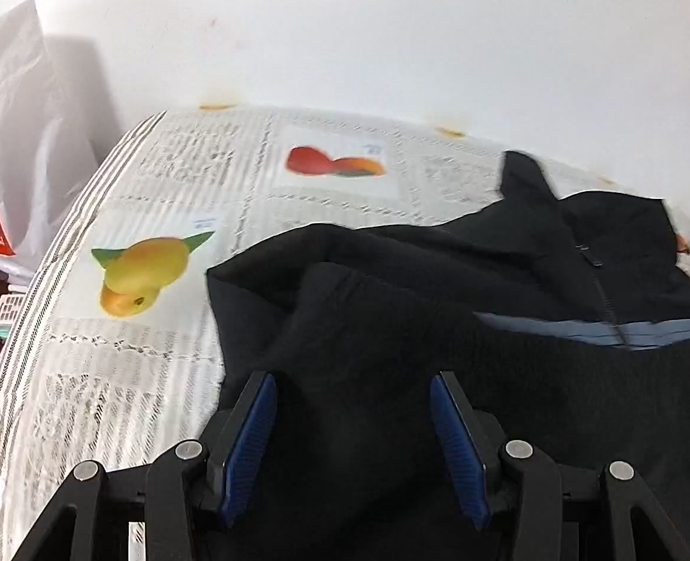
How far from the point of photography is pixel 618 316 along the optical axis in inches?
7.97

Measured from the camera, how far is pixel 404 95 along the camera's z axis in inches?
12.77

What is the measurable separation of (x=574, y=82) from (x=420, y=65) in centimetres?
17.7

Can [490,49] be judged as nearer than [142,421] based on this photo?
No

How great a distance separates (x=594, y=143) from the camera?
0.345m

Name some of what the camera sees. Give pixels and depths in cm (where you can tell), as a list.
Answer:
- black zip jacket (479, 301)
- fruit-print cover (133, 290): 18.4 cm

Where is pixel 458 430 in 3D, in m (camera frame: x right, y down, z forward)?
(0.030, 0.040, 0.087)

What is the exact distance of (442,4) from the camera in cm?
25.2

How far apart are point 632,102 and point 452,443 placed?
0.462 m

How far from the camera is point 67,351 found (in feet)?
0.505

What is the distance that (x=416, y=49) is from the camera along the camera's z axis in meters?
0.288

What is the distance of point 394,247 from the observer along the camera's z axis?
0.611 feet

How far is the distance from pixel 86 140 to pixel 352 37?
29.9cm

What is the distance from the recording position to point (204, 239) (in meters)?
0.214

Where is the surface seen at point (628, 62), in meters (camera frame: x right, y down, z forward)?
(0.325, -0.255, 0.264)

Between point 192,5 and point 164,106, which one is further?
point 164,106

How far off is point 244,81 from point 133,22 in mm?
138

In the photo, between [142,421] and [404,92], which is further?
[404,92]
